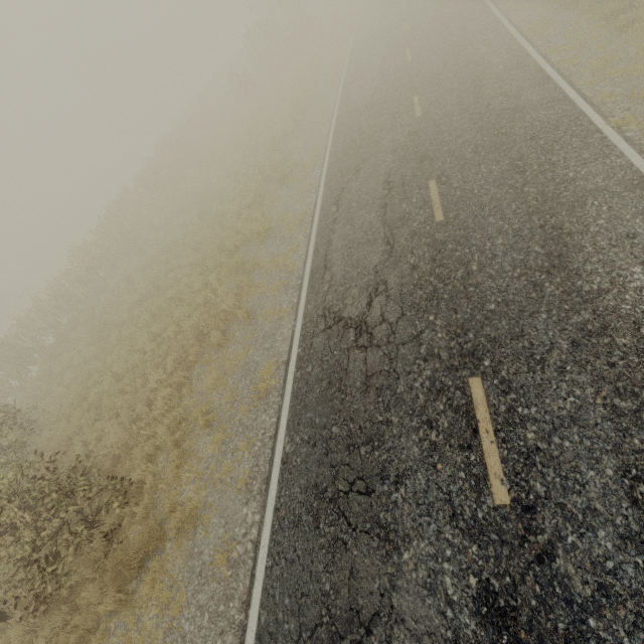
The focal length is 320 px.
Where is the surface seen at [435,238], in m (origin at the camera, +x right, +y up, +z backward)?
(2.56, 1.88, -7.28)

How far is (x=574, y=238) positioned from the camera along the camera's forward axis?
575 cm

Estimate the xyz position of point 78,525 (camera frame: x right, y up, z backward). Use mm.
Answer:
(-4959, -4158, -6570)

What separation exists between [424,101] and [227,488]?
1346 centimetres

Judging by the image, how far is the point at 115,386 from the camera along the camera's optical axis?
997cm

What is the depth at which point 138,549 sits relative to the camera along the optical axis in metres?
6.03

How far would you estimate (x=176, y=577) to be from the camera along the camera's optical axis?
5.81 metres

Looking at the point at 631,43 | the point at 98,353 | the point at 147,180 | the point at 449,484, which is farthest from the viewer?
the point at 147,180

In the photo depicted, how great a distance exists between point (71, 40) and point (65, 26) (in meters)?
2.59

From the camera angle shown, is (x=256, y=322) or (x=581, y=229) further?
(x=256, y=322)

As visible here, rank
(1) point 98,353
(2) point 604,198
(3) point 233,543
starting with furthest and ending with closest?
(1) point 98,353 → (2) point 604,198 → (3) point 233,543

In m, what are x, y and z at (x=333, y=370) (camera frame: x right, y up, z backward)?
(0.24, -0.99, -6.55)

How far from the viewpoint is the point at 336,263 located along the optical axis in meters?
8.56

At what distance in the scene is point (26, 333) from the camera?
15.3m

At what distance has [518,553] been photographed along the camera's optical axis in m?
3.72

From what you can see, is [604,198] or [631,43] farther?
[631,43]

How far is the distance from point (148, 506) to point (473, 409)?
6.94 m

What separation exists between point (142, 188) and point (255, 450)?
20.8 meters

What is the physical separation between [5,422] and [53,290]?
9.41 m

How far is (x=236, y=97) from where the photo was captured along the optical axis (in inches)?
1035

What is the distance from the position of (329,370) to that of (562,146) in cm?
722

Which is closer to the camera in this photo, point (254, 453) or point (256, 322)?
point (254, 453)
